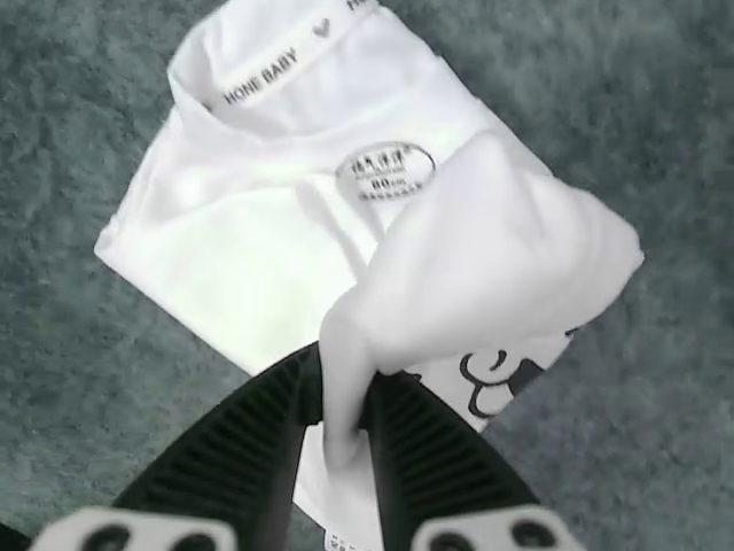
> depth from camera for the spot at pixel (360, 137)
16.3 centimetres.
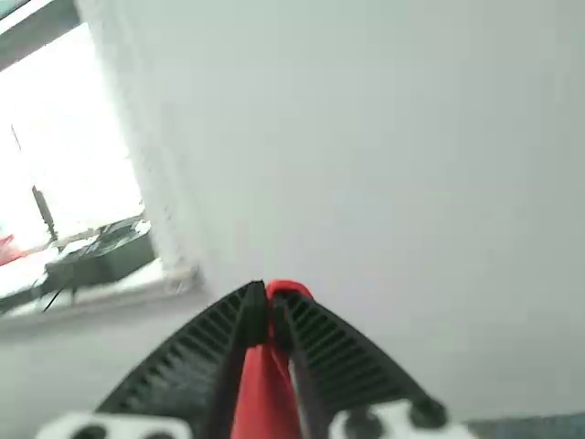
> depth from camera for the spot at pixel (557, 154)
43.7 centimetres.
